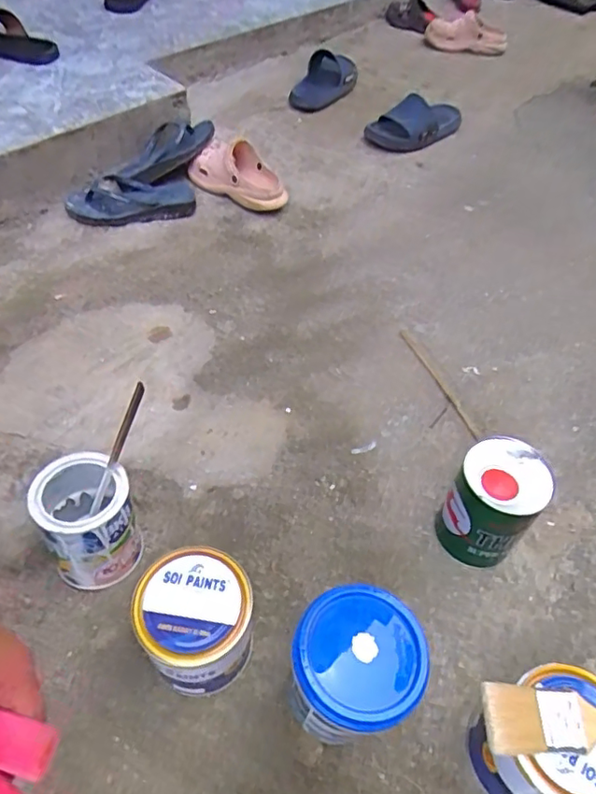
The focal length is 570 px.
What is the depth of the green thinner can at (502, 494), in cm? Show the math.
Edges: (531, 446), (449, 555)
Actual span ≈ 16.0 cm
Apparent span = √((531 − 449)² + (555 − 446)²) = 136 px
Distance from the camera = focal length × actual span / apparent span = 570 × 16.0 / 136 = 67.1 cm
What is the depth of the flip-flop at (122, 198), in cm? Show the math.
Edges: (64, 202), (196, 202)
Actual span ≈ 26.1 cm
Apparent span = 196 − 64 = 132 px
Distance from the camera = focal length × actual span / apparent span = 570 × 26.1 / 132 = 112.7 cm
